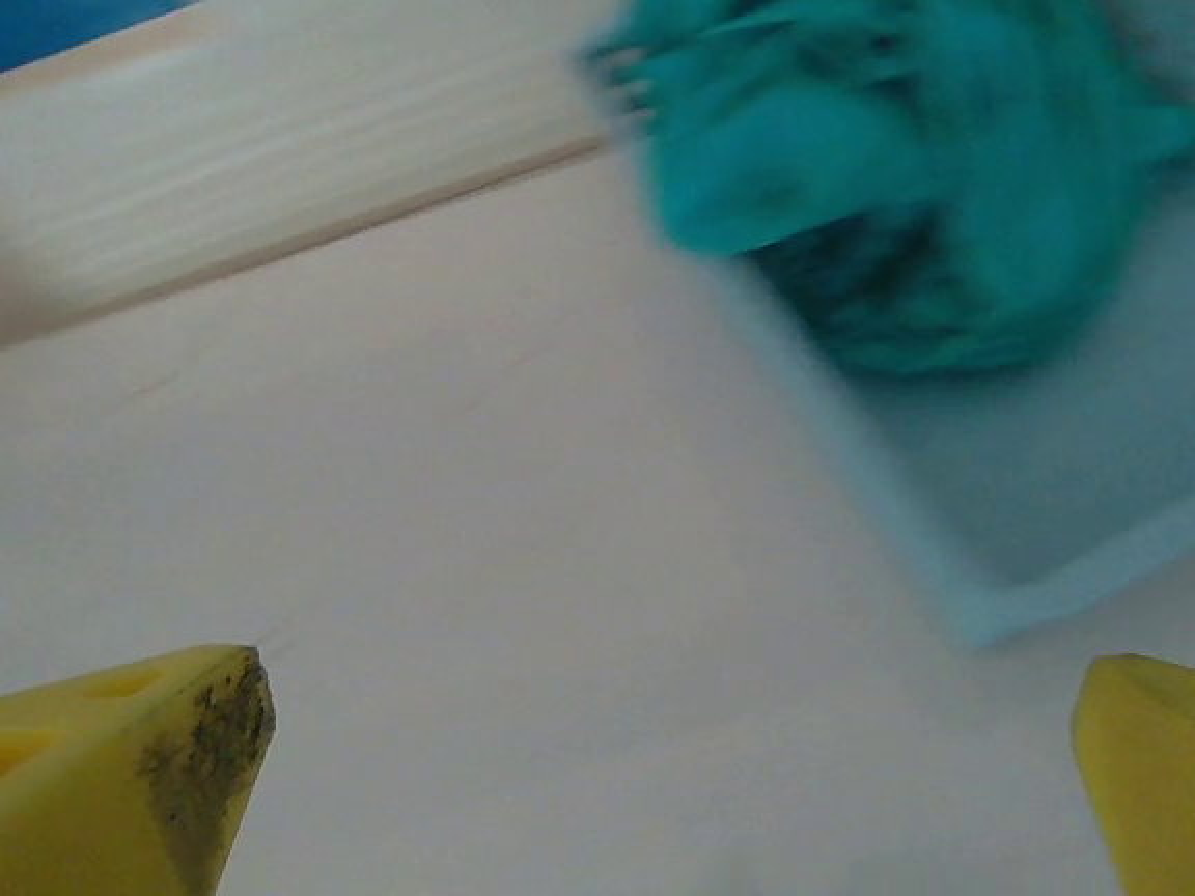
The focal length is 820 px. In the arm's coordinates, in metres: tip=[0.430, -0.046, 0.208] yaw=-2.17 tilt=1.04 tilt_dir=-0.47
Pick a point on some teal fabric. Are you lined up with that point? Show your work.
Teal fabric: at (901, 113)
Going straight down, the gripper lands at: (795, 827)
Gap right in the picture ≈ 0.057 m
Gap up in the picture ≈ 0.196 m
Picture right, in the arm's axes = (cos(yaw), sin(yaw)) = (cos(-2.17), sin(-2.17)) = (-0.564, -0.826)
Picture up, in the arm's axes = (-sin(yaw), cos(yaw)) = (0.826, -0.564)
Move = gap right × picture right + gap up × picture up = 0.057 × (-0.564, -0.826) + 0.196 × (0.826, -0.564) = (0.130, -0.158) m
Goal = tip + move = (0.430, -0.046) + (0.130, -0.158) = (0.560, -0.204) m
Length of the move = √(0.130² + (-0.158)²) = 0.205 m
Lined up (within 0.02 m)? 0.205 ≥ 0.02, so no
